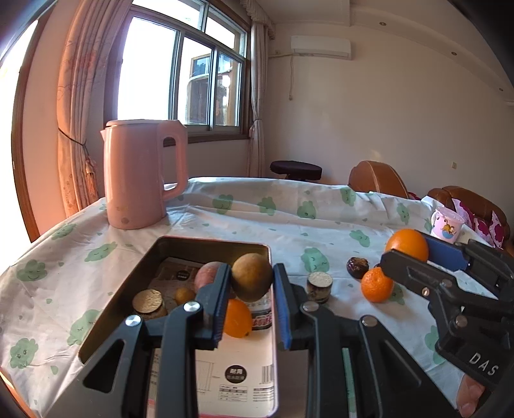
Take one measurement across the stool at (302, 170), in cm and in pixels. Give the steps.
Real size ≈ 56.8 cm
Edge pixels: (270, 167), (321, 173)
Size in the image = √((321 − 270)² + (173 − 167)²) = 51 px
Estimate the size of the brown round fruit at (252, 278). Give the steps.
Real size ≈ 2.9 cm
Edge pixels: (252, 253), (252, 302)
Size in the image = 302 − 253 = 49 px
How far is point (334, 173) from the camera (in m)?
2.34
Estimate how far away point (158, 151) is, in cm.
34.0
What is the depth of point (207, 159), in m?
1.69
